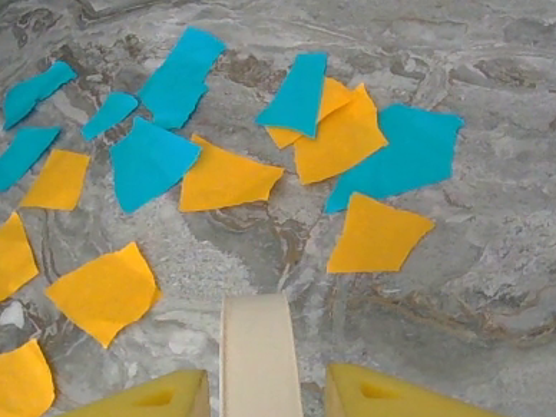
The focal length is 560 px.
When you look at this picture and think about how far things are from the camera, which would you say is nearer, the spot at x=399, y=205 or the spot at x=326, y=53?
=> the spot at x=399, y=205
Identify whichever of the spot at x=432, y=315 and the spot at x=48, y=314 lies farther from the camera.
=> the spot at x=48, y=314
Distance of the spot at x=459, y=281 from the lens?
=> 31.4 centimetres
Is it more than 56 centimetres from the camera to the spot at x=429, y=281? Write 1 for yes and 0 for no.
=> 0
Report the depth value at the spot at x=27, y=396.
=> 35.0 centimetres
